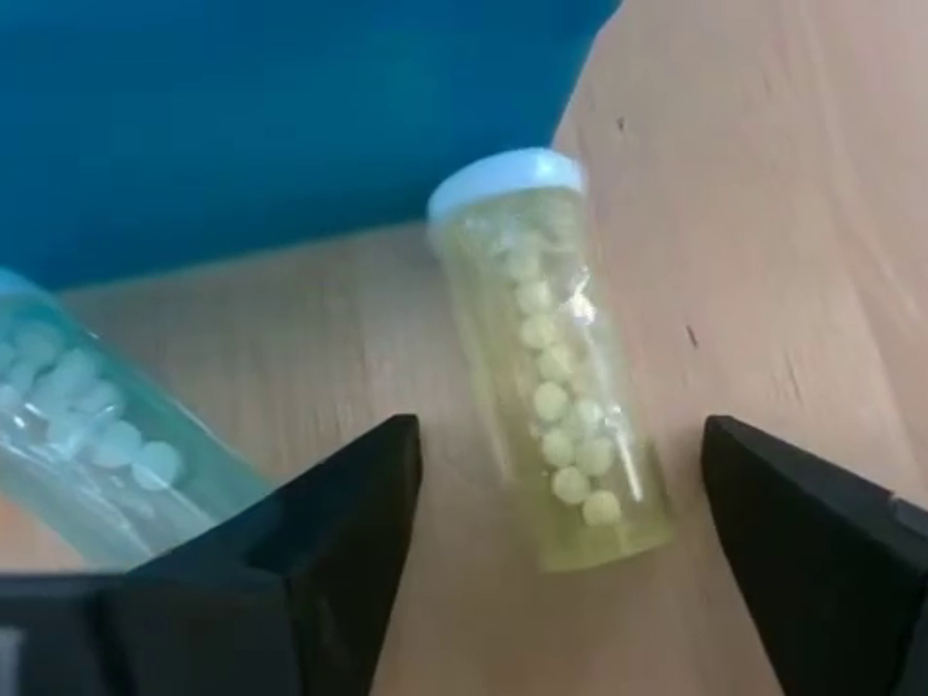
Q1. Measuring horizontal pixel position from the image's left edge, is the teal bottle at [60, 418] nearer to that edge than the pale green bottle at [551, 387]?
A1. Yes

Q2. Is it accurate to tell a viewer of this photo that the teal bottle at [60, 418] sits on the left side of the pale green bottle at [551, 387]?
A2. Yes

